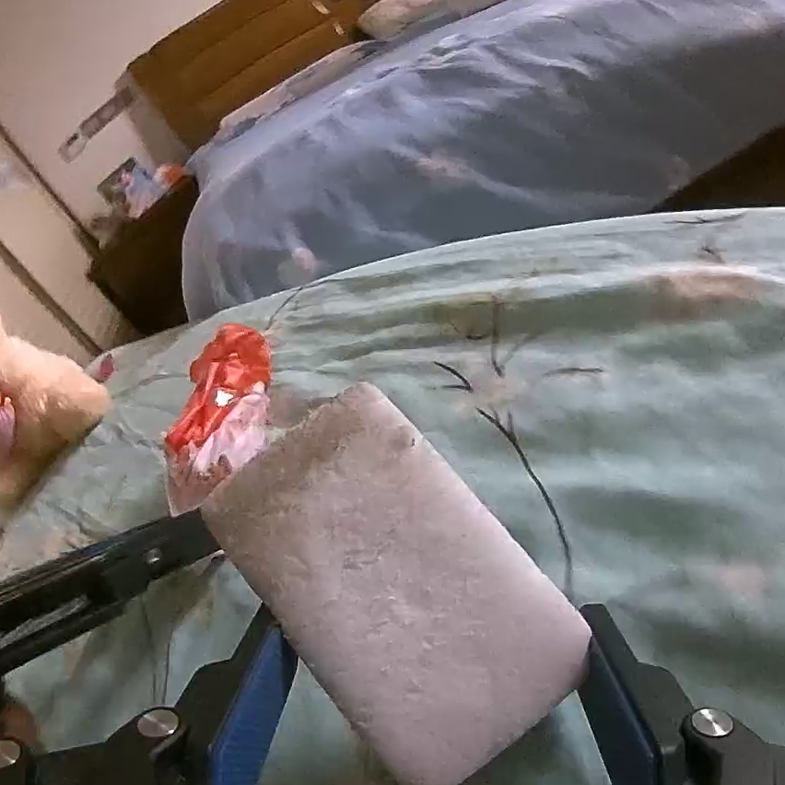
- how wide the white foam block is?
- Roughly 1.9 in
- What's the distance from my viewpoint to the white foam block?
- Roughly 4.2 in
